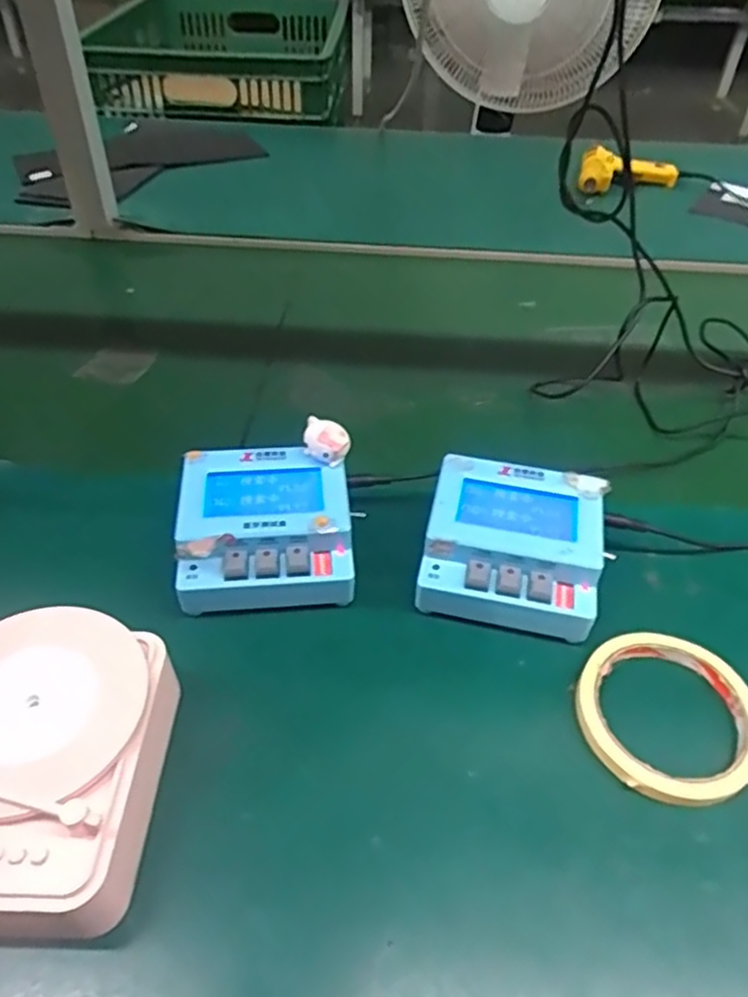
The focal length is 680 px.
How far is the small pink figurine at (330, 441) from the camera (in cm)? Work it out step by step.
Endpoints: (303, 434), (350, 448)
Actual size ≈ 3.1 cm
Size in pixels = √((350 − 303)² + (448 − 434)²) = 49 px
Depth = focal length × actual size / size in pixels = 680 × 3.1 / 49 = 43.0 cm
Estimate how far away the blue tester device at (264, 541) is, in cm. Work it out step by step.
Endpoints: (173, 534), (352, 534)
Actual size ≈ 11.1 cm
Size in pixels = 352 − 173 = 179 px
Depth = focal length × actual size / size in pixels = 680 × 11.1 / 179 = 42.2 cm
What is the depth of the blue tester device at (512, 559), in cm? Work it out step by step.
Endpoints: (425, 530), (605, 559)
Actual size ≈ 11.2 cm
Size in pixels = √((605 − 425)² + (559 − 530)²) = 182 px
Depth = focal length × actual size / size in pixels = 680 × 11.2 / 182 = 41.8 cm
